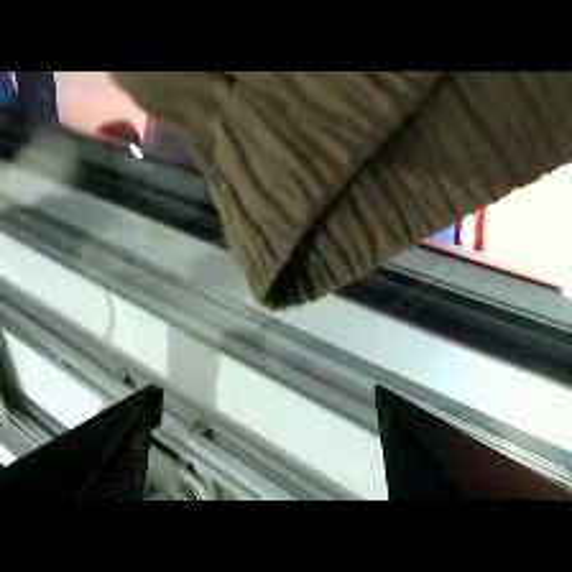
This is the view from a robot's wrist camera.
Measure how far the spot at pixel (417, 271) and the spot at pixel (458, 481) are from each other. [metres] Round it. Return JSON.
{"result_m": 0.12}
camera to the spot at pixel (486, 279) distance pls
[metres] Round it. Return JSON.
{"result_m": 0.20}
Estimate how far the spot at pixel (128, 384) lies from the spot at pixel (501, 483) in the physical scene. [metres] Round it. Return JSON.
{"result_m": 0.33}
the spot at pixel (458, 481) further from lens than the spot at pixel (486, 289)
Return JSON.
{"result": false}
